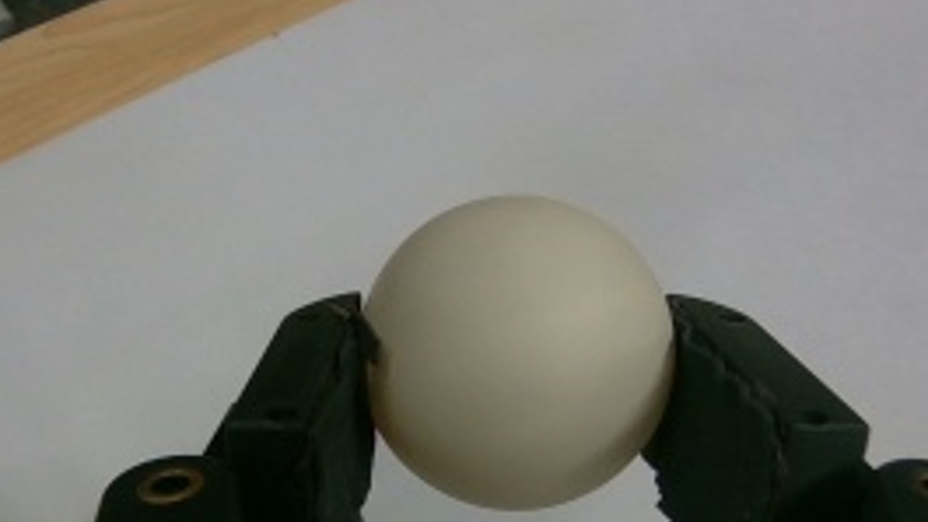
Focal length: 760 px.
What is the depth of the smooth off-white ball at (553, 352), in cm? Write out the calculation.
Actual size ≈ 3.6 cm
Opposite edges: (379, 352), (670, 352)
Size in the image = 670 - 379 = 291 px
Distance from the camera = focal length · actual size / size in the image = 760 · 3.6 / 291 = 9.4 cm
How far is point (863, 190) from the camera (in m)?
0.319
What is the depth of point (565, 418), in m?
0.088
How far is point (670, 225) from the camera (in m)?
0.306
